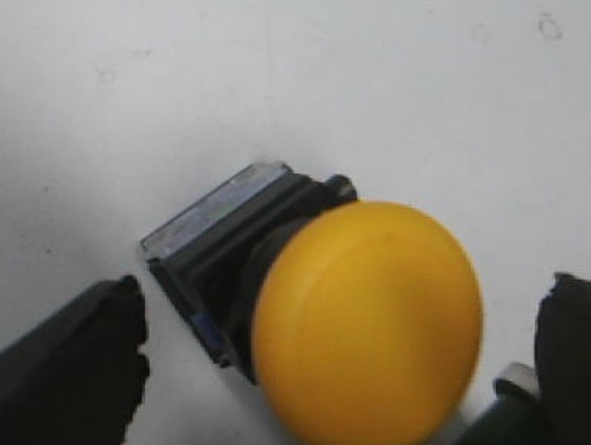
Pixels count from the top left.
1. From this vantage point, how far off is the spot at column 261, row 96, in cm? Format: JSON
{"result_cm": 18.3}
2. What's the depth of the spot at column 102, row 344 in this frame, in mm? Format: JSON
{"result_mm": 107}
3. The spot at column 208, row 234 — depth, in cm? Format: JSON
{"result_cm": 15.3}
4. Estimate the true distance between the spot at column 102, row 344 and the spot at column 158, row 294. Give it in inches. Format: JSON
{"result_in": 2.8}
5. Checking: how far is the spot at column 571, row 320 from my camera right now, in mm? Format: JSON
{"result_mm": 108}
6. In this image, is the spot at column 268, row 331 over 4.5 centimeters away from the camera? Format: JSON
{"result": true}
